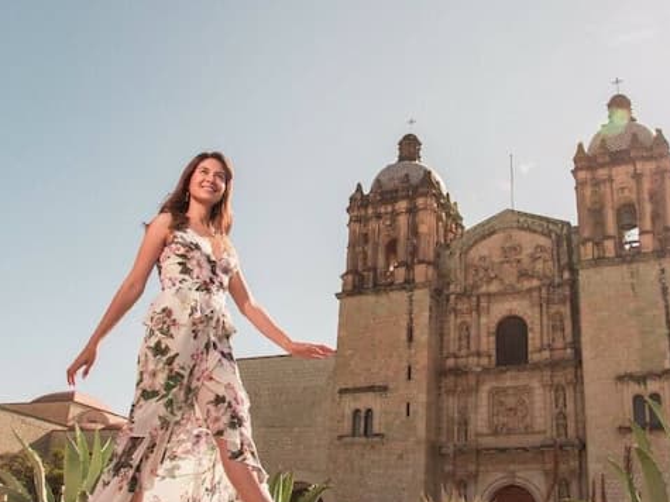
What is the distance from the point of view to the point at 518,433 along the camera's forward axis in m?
20.0

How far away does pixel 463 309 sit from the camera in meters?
22.1

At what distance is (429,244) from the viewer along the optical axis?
22704 millimetres

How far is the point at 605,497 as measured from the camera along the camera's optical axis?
1730 centimetres

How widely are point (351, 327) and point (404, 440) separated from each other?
399cm

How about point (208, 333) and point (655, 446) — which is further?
point (655, 446)

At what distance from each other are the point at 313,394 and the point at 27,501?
62.2ft

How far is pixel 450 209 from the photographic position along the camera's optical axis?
25431 millimetres

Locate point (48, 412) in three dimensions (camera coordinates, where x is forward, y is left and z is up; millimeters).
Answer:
(34460, 13272, -7522)

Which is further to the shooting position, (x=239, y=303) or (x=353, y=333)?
(x=353, y=333)

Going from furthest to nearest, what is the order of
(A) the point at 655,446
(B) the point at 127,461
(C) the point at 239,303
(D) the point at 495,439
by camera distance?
1. (D) the point at 495,439
2. (A) the point at 655,446
3. (C) the point at 239,303
4. (B) the point at 127,461

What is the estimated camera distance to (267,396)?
24.3 metres

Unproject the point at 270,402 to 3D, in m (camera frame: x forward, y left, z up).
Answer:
(24.13, 2.14, -5.04)

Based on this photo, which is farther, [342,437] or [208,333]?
[342,437]

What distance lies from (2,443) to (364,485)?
14931 millimetres

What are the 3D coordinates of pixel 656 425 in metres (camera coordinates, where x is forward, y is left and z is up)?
(17.52, -8.01, -4.34)

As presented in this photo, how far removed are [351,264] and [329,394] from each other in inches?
167

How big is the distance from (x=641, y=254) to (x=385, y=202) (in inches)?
332

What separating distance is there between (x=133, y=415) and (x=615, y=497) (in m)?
17.0

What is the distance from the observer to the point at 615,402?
1809 cm

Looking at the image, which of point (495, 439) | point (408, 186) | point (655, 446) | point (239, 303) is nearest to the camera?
point (239, 303)

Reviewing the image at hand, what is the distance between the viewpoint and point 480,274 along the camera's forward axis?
2224 cm

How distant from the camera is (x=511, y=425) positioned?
20.2m
